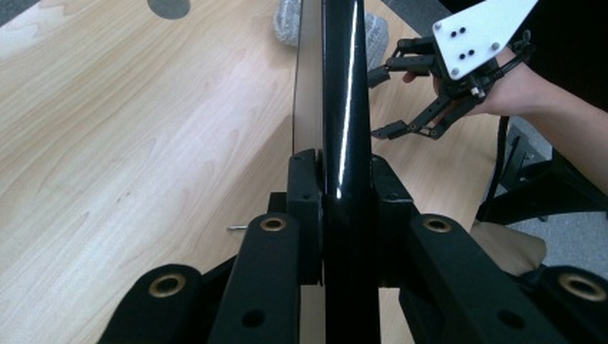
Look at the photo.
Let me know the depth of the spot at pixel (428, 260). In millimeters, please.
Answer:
approximately 65 mm
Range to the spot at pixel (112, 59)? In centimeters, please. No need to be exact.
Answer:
approximately 34 cm
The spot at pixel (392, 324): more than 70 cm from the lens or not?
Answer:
no
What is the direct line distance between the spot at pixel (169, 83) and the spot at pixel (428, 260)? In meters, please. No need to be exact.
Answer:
approximately 0.37 m
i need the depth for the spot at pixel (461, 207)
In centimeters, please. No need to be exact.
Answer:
approximately 46 cm
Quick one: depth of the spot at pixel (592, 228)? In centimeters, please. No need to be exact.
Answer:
approximately 147 cm
